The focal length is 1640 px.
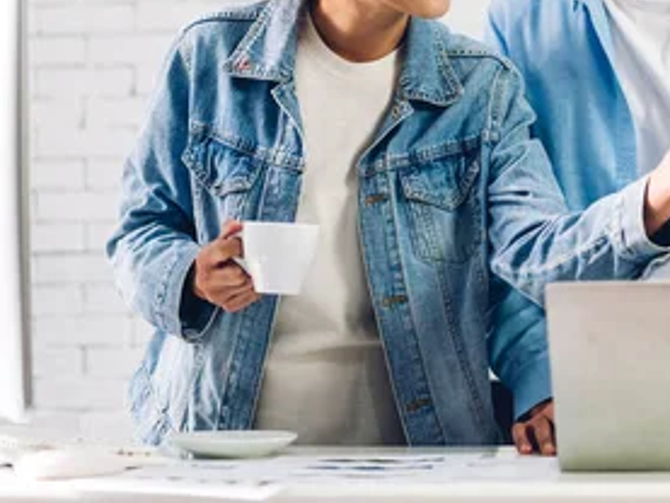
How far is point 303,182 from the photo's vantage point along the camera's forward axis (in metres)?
1.88

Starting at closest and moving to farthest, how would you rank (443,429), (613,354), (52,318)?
(613,354) < (443,429) < (52,318)

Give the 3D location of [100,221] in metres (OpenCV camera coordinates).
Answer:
(-0.55, -0.07, 3.85)

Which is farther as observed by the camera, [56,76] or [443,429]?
[56,76]

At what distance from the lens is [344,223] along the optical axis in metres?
1.86

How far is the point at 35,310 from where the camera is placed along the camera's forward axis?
3.87 meters

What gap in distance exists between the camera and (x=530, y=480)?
1269 millimetres

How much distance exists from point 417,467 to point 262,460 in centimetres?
19

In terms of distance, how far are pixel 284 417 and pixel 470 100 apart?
0.42m

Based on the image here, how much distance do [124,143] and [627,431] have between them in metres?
2.69

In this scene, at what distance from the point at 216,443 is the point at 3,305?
243 millimetres

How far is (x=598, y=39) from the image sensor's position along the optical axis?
1.97 metres

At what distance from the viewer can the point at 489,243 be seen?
6.09 feet

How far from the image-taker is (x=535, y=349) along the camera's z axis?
184cm

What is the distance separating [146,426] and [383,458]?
0.54 metres

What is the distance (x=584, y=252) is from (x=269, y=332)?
40 centimetres

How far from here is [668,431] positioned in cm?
128

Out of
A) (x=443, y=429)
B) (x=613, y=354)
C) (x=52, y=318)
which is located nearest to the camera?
(x=613, y=354)

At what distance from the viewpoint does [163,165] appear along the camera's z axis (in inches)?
74.8

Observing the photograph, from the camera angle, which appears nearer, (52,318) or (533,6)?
(533,6)

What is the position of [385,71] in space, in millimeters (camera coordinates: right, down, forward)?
(60, -211, 1916)

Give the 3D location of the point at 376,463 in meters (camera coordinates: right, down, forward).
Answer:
(0.04, 0.19, 1.47)
